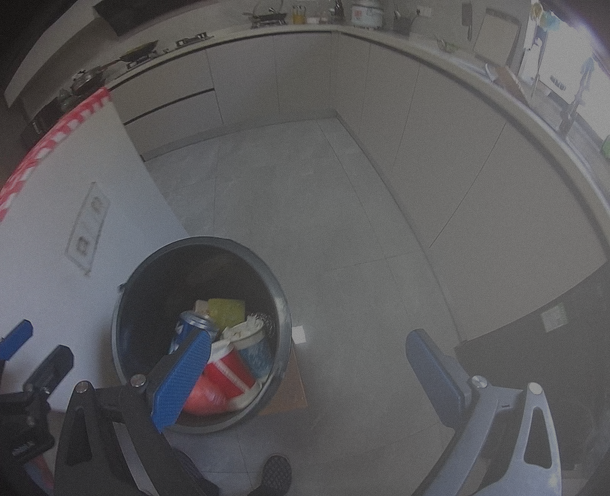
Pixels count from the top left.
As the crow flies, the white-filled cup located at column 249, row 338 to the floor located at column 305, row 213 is 917 mm.
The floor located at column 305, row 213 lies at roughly 1154 mm from the camera.
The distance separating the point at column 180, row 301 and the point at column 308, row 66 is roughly 1652 mm.
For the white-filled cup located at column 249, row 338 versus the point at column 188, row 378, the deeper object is the white-filled cup located at column 249, row 338.
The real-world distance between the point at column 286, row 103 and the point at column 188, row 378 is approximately 1829 mm.
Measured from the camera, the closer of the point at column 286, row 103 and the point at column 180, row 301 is the point at column 180, row 301.
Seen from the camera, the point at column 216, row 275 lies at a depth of 339 mm.
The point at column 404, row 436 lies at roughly 664 mm from the camera.
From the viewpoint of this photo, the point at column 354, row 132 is 1369 mm away.
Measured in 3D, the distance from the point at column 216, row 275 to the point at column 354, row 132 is 1430 mm.
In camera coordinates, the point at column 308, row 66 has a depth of 1189 mm.
